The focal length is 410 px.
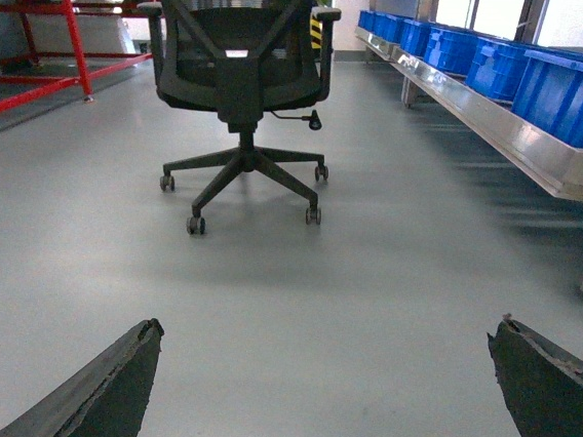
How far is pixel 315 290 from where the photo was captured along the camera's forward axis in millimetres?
1049

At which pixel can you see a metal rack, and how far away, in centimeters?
(505, 127), 114.2 centimeters

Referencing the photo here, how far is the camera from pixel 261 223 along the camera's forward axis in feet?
4.464

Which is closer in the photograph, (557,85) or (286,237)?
(557,85)

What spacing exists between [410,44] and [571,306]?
1.667m

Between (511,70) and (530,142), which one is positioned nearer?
(530,142)

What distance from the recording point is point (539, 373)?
0.261 ft

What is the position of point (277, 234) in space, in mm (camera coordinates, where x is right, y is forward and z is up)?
(-45, 1293, -52)

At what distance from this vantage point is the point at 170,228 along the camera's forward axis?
132.2 centimetres

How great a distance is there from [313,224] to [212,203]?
0.382 metres

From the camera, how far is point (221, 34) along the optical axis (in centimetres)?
114.7

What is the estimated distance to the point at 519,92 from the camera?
1148 mm

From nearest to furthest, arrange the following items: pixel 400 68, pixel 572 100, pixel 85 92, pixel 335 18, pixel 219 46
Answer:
1. pixel 572 100
2. pixel 219 46
3. pixel 335 18
4. pixel 400 68
5. pixel 85 92

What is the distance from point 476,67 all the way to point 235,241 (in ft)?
3.471

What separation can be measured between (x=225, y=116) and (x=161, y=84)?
0.217 metres

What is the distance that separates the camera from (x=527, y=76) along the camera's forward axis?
1.122 meters

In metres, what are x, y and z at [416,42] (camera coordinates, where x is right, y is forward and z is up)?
(0.634, 2.140, 0.896)

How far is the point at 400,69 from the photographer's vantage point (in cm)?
230.1
